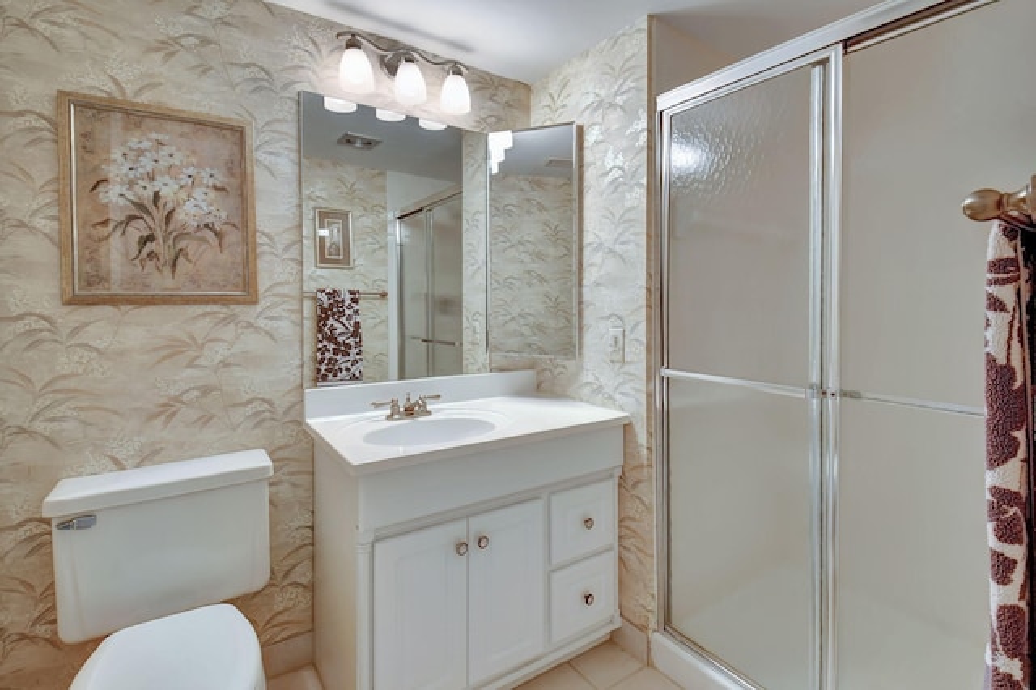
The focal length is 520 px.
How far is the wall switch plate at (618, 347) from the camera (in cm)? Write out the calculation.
Edges: (616, 326), (618, 363)
True size ≈ 13.6 cm
Size in pixels = sqrt((618 - 616)^2 + (363 - 326)^2) = 37 px
Distance from the camera = focal length * true size / size in pixels = 520 * 13.6 / 37 = 191.1 cm
